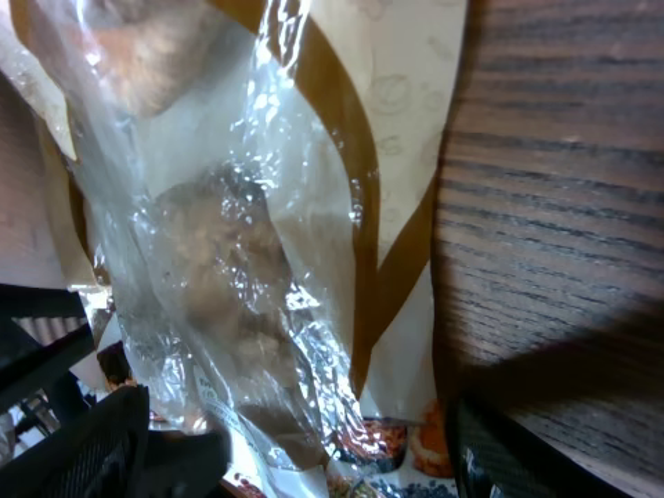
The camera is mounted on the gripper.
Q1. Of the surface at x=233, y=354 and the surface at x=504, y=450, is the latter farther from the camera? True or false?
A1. False

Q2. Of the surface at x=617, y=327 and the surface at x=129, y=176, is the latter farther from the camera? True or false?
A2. True

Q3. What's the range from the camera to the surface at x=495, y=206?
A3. 70 millimeters

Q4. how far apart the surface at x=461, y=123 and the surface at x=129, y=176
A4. 73 millimeters

